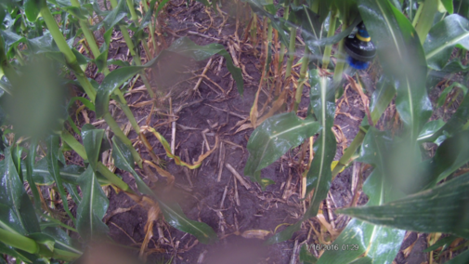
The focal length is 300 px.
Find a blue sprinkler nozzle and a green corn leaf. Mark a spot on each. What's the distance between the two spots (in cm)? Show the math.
Blue sprinkler nozzle: pixel (359, 48), depth: about 65.6 cm
Green corn leaf: pixel (322, 150), depth: about 70.6 cm
Offset in the image plane: about 23.3 cm
Depth offset = 70.6 - 65.6 = 5.0 cm
Straight-line distance = sqrt(offset in the image plane^2 + depth offset^2) = sqrt(23.3^2 + 5.0^2) = 23.8 cm
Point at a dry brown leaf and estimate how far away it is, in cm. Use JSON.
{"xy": [255, 233], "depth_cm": 88.6}
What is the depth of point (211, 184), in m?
1.01
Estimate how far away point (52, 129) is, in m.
0.69
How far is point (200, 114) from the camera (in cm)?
119.2
